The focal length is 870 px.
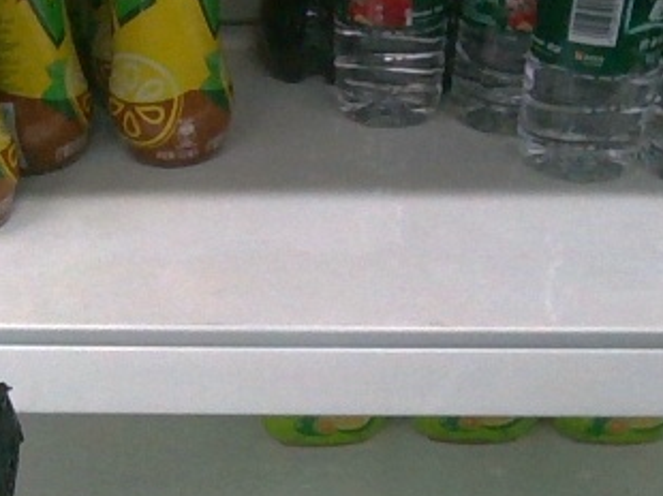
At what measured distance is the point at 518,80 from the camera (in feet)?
1.60

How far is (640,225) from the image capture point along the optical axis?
16.58 inches

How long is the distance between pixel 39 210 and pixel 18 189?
2.9 centimetres

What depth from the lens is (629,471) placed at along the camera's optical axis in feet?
2.08

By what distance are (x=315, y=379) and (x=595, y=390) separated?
11.4 centimetres

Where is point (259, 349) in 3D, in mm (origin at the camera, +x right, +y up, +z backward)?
(-29, -41, -343)

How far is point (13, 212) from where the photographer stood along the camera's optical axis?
0.42 m

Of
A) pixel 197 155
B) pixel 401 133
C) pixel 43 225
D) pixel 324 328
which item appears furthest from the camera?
pixel 401 133

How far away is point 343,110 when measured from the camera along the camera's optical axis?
0.53 meters

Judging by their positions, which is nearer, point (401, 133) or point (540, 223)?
point (540, 223)

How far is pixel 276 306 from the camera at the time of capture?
36.1cm

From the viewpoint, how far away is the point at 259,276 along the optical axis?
0.38 m

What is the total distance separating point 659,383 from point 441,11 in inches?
9.53

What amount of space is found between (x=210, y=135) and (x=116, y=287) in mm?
123

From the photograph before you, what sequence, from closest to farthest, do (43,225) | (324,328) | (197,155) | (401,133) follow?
(324,328), (43,225), (197,155), (401,133)

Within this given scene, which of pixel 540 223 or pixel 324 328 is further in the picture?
pixel 540 223

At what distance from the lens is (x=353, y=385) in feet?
1.15

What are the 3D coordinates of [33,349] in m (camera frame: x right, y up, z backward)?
(-0.119, -0.041, -0.337)

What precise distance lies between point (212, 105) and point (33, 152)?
97 mm

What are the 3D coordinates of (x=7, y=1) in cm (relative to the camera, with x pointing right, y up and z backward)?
(-15.5, 11.8, -39.9)

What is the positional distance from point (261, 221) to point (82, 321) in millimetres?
108

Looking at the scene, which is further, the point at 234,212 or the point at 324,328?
the point at 234,212

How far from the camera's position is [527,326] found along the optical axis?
1.159 feet
